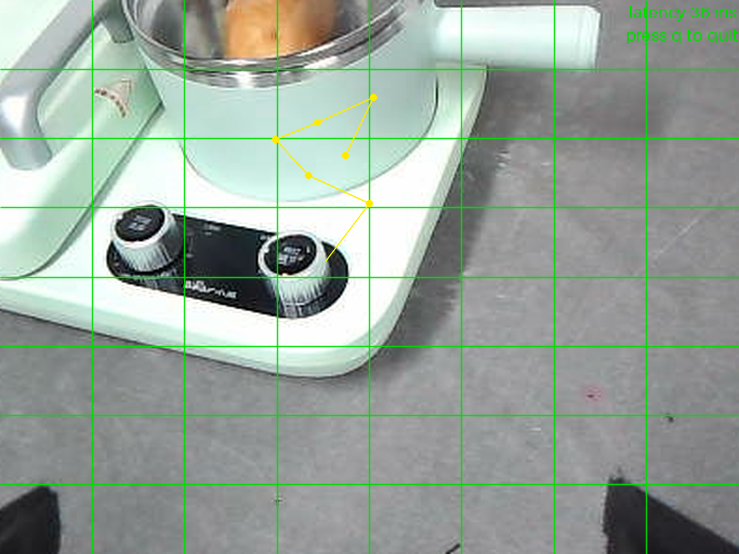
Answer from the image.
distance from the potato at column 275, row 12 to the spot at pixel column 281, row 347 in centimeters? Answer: Roughly 16.7 cm.
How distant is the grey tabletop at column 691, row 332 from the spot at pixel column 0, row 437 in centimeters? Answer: Roughly 36.9 cm.
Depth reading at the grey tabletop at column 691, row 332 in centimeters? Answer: Roughly 43.9 cm.
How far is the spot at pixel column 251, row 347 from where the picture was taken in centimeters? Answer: Roughly 40.5 cm.
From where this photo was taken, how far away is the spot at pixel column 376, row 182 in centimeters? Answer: Roughly 45.6 cm.
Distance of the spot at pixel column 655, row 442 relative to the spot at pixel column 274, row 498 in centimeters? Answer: Roughly 18.4 cm.
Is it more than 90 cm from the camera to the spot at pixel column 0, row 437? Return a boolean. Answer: False
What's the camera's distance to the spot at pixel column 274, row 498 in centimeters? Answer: Roughly 40.8 cm.
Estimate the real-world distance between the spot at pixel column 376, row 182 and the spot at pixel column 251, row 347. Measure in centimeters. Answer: Roughly 11.6 cm.
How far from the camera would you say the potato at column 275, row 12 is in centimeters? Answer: Roughly 42.5 cm.
